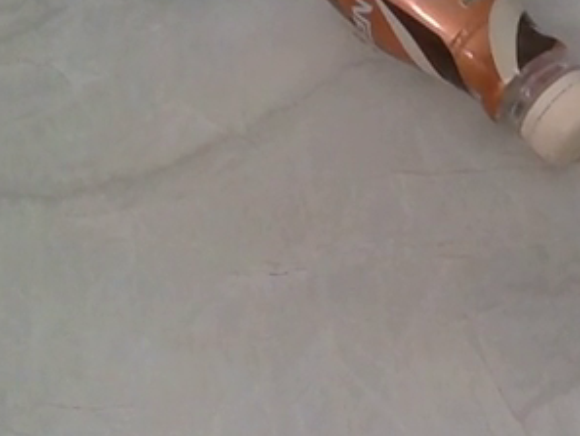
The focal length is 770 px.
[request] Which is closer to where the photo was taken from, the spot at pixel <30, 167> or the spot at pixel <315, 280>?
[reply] the spot at pixel <315, 280>
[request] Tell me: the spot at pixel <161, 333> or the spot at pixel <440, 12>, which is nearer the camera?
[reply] the spot at pixel <440, 12>
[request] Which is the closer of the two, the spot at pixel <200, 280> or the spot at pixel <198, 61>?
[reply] the spot at pixel <200, 280>
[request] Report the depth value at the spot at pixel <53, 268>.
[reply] approx. 36.7cm
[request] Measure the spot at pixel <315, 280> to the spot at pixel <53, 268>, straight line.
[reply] approx. 13.3cm
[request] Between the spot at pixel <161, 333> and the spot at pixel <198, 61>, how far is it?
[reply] approx. 13.8cm
